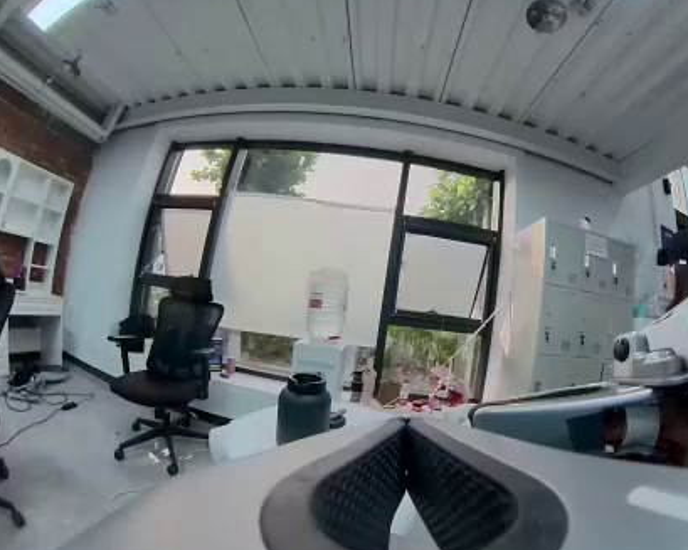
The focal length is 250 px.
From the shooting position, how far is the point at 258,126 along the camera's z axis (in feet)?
7.17

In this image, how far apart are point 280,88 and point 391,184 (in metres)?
1.30

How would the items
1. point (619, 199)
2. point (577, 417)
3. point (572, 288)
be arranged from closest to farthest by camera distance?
1. point (577, 417)
2. point (572, 288)
3. point (619, 199)

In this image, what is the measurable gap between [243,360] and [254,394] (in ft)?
1.81

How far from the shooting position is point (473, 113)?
1752mm

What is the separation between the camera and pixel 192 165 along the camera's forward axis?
2576 millimetres

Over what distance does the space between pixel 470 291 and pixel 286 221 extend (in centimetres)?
172.5

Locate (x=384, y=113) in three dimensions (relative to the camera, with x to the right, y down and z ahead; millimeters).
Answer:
(275, -1308, 1874)

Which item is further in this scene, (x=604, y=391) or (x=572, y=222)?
(x=572, y=222)

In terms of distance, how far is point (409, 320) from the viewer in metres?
1.97

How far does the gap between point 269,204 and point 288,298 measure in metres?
0.87

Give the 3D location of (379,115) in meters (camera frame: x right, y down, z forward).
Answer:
(0.239, -1.307, 1.904)

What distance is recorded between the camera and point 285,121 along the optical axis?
6.806 feet

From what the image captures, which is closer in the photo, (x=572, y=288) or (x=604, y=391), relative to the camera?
(x=604, y=391)

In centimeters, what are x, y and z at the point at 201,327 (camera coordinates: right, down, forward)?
(-103.3, 35.1, 174.9)

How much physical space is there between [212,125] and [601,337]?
3.62m

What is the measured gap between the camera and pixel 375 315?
6.649 ft

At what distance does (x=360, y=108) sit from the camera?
1.88m

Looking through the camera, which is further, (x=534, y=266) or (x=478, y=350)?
(x=478, y=350)

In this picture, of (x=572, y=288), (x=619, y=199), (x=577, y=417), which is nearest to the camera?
(x=577, y=417)

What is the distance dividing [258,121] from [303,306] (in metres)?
1.67

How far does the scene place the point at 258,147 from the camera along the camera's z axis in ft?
7.89

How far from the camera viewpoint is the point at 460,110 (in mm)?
1769
